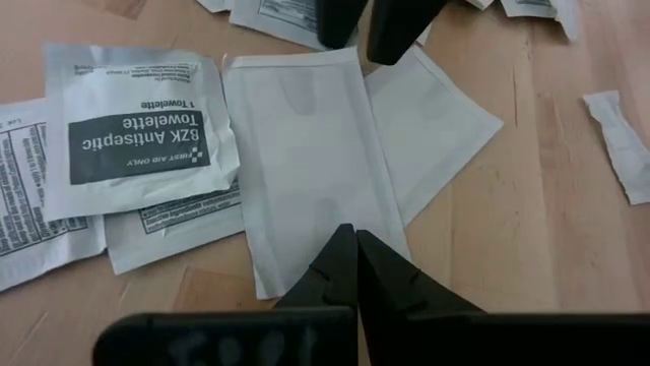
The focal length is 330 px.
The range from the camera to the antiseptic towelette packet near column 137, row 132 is 10 cm.
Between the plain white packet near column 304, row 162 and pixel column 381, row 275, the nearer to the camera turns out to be pixel column 381, row 275.
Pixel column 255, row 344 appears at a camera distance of 4 cm.
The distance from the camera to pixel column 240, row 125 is 11 cm.
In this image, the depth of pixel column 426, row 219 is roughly 12 cm.
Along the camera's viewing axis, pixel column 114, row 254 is 9 cm out.
